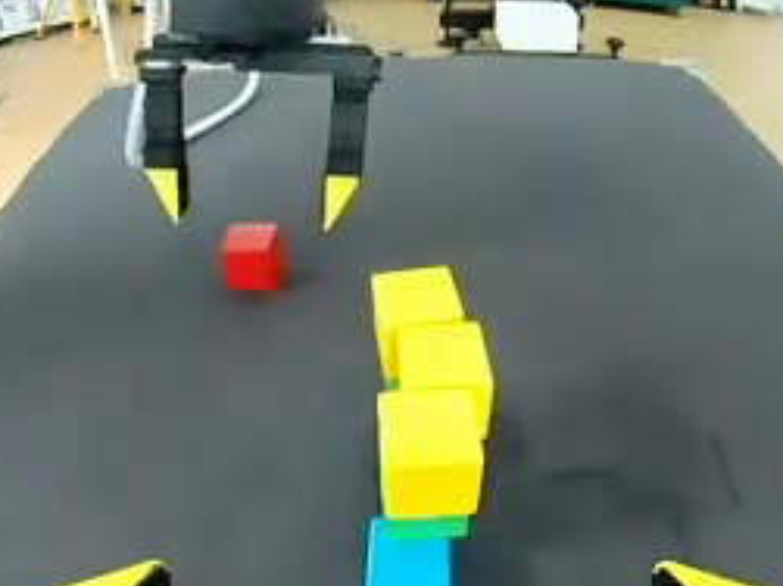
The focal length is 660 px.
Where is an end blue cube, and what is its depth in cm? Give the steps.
Location: (403, 568)
Endpoints: (366, 568), (450, 568)
Size in the image = 450 - 366 = 84 px
Actual size ≈ 3.0 cm
Depth = focal length × actual size / size in the image = 660 × 3.0 / 84 = 23.6 cm
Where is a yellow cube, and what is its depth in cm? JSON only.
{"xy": [432, 450], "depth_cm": 19.3}
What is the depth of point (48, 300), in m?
0.382
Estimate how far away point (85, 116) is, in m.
0.595
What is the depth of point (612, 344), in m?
0.353
